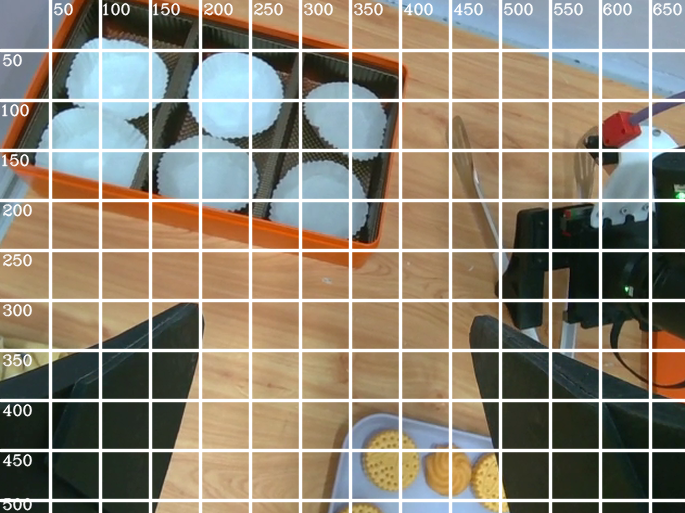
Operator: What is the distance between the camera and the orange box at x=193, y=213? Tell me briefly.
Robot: Maybe 15.3 inches.
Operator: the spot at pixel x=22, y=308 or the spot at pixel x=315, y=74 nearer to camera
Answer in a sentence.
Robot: The spot at pixel x=22, y=308 is closest.
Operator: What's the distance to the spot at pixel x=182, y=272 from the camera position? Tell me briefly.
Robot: Estimated at 16.6 inches.
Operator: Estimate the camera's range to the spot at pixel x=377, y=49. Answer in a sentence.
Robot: The depth is 21.0 inches.
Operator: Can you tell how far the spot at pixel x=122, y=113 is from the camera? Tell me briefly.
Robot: Roughly 17.2 inches.
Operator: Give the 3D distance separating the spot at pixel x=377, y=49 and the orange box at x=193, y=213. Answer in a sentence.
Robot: My estimate is 11.6 inches.
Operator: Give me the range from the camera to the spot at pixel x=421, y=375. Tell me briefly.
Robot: 16.9 inches or so.
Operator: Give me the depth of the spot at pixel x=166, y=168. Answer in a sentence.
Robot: It's 16.5 inches away.
